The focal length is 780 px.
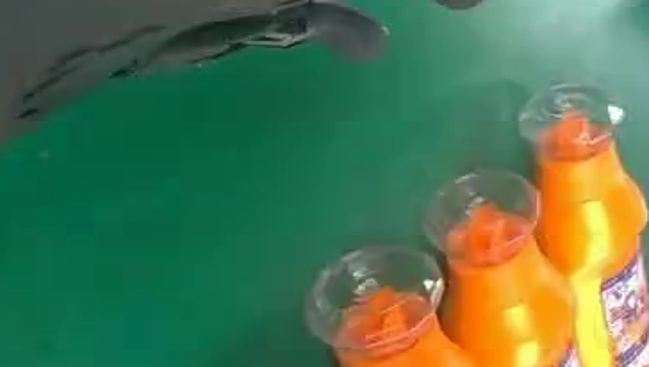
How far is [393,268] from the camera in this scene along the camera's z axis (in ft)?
1.208

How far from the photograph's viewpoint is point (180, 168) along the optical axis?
0.301 metres

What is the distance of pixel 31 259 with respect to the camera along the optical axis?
26.7 centimetres

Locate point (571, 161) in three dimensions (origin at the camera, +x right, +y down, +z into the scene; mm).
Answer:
(151, -14, 454)

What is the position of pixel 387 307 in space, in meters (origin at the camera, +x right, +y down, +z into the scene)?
(0.030, 0.057, 0.355)

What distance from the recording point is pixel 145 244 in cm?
29.5

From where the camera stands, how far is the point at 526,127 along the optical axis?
47.0cm

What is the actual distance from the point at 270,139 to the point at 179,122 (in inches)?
1.73

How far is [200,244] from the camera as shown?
0.313 m

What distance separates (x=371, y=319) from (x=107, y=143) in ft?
0.465

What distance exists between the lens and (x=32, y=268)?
0.876 feet

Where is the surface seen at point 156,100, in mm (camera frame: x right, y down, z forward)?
(-58, -29, 290)

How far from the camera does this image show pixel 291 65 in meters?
0.332

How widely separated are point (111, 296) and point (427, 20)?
0.668 feet

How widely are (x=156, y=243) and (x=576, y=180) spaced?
26.7 cm

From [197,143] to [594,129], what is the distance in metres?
0.260

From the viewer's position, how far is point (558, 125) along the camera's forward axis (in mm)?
462
